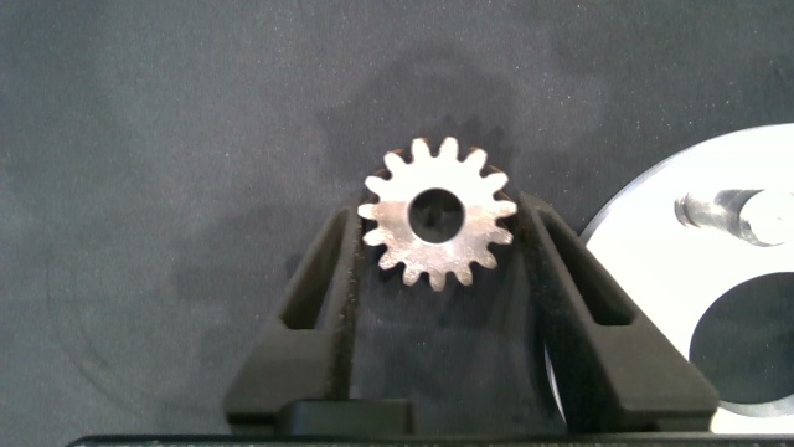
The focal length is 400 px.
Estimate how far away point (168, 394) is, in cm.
15.1
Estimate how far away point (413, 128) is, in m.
0.123
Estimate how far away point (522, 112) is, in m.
0.120
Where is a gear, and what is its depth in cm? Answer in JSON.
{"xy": [431, 173], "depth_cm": 11.0}
